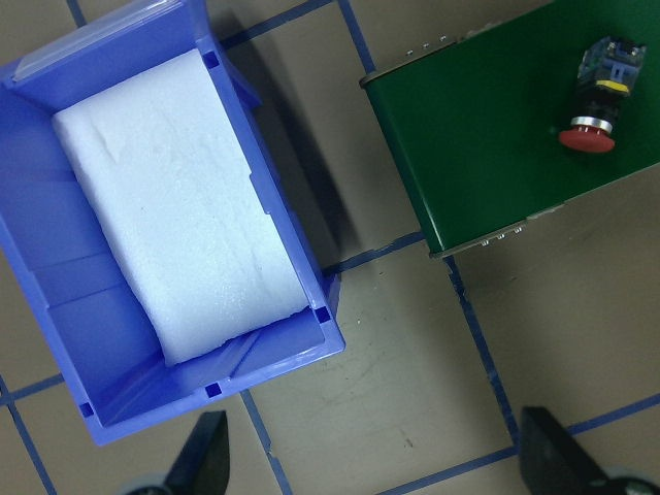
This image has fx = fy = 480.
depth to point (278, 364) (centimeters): 34.4
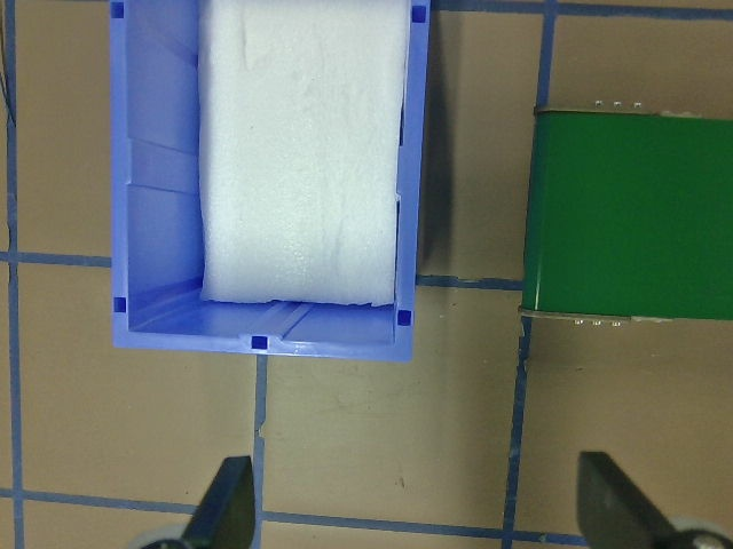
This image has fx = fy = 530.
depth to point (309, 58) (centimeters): 43.3
